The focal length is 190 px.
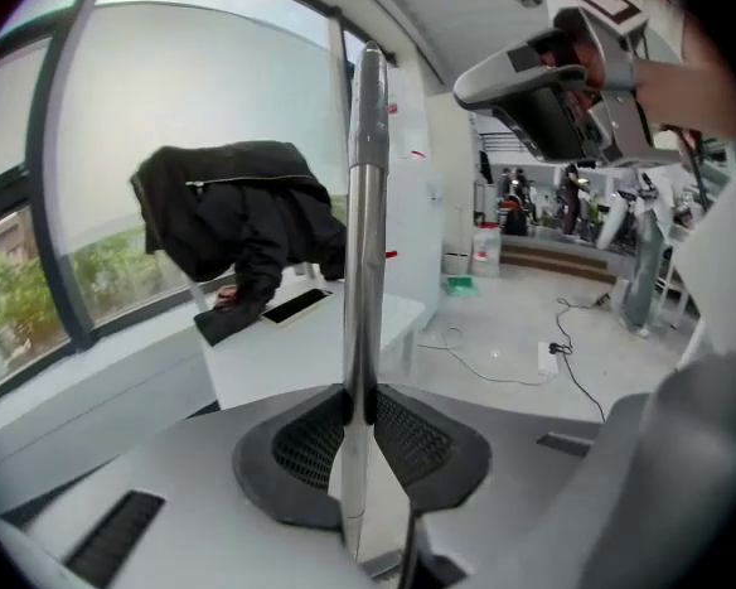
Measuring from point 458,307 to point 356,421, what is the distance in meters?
1.332

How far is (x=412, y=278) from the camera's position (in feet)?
3.061

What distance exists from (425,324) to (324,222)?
803 mm

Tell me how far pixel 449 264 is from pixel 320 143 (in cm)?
162.8

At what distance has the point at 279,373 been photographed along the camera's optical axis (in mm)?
244

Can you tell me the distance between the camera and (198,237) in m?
0.307

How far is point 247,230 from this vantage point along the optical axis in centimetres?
35.5

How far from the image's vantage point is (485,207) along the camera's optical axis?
1877 millimetres

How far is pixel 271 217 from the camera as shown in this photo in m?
0.393

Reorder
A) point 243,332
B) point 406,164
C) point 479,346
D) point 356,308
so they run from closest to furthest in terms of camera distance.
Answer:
point 356,308 → point 243,332 → point 406,164 → point 479,346

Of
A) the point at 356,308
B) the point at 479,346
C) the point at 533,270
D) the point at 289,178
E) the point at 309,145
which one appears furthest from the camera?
the point at 533,270

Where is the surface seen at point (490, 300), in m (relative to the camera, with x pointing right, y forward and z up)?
(0.939, 1.320, -0.050)

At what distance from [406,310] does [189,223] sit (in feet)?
1.626

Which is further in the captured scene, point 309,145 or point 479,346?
point 309,145

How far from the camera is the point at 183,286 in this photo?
2.062ft

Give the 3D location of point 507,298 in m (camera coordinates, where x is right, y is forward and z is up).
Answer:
(1.110, 1.335, -0.033)

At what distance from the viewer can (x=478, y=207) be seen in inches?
73.47

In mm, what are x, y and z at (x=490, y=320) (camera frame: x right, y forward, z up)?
(765, 1071, -166)

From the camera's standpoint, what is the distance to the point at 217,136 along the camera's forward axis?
22.98 inches

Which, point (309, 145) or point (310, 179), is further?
point (309, 145)

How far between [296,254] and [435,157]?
2.063 metres

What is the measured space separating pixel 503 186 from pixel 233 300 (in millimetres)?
5268
